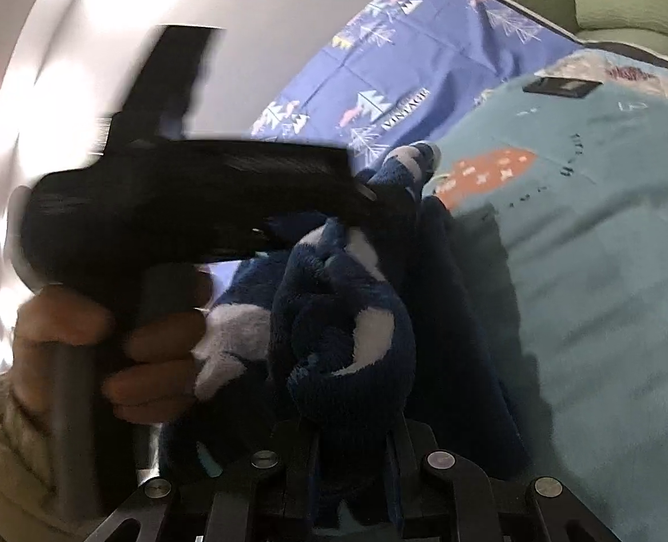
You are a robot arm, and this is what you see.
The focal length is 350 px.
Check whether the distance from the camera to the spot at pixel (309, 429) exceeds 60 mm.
Yes.
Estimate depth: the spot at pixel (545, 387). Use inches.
5.2 in.
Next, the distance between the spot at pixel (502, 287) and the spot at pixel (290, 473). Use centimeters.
17.2 cm.
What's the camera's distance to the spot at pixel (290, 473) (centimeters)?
7.4 cm.
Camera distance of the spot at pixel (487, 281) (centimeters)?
21.1 cm.
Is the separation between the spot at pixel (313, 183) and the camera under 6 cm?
No.
